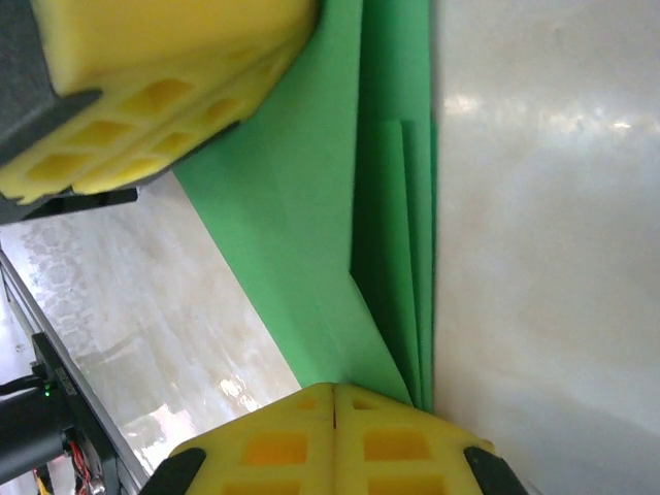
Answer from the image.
more remote of point (327, 381) and point (532, 395) = point (327, 381)
farther from camera (point (12, 244) vs point (370, 306)) = point (12, 244)
point (512, 310) distance from lens = 6.2 cm
farther object (point (387, 57) | point (301, 246)) = point (301, 246)
real distance point (387, 57) to point (301, 246) = 4.2 cm
3D distance between point (327, 381) and point (532, 395) = 4.8 cm
